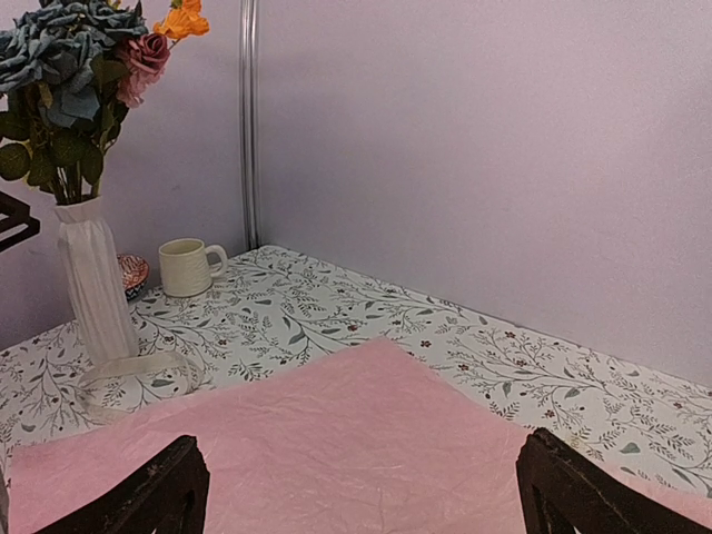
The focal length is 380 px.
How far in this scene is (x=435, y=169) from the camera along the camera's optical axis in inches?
23.81

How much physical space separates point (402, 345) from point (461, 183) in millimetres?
273

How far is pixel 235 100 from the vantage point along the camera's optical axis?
2.581ft

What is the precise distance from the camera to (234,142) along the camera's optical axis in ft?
2.701

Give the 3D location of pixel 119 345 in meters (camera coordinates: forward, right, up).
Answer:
(0.442, -0.326, -0.110)

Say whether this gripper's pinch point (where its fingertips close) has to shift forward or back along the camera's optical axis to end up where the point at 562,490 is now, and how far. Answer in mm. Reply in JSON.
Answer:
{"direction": "back", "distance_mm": 22}

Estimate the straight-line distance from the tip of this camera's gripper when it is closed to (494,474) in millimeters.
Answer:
318

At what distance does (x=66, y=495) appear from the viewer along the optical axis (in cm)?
25.4

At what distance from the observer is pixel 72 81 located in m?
0.247

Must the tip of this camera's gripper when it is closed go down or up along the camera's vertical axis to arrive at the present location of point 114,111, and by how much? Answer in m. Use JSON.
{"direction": "up", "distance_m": 0.227}

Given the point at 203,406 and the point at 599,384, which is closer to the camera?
the point at 203,406

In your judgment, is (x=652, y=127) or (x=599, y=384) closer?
(x=652, y=127)

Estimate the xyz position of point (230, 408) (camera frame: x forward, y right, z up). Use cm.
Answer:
(40.2, -14.7, -16.7)

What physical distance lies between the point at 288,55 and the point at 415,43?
0.301m

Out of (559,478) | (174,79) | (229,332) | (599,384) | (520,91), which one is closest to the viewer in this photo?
(559,478)

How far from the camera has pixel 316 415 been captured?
411mm

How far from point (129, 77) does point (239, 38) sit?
0.523 m

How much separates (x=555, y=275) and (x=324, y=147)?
1.612 ft

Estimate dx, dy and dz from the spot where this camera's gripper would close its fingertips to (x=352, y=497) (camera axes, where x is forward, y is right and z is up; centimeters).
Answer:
(21.4, -0.6, -16.4)

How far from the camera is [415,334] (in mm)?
577

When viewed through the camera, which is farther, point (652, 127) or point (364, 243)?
point (364, 243)

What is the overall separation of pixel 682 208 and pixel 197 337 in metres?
0.735

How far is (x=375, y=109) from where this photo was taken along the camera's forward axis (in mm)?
636

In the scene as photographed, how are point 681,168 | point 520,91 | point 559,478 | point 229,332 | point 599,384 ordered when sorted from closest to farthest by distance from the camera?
1. point 559,478
2. point 681,168
3. point 599,384
4. point 520,91
5. point 229,332

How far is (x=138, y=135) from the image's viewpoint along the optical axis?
632mm

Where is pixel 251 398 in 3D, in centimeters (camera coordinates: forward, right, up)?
(42.8, -12.8, -16.2)

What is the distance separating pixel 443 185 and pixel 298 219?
1.176ft
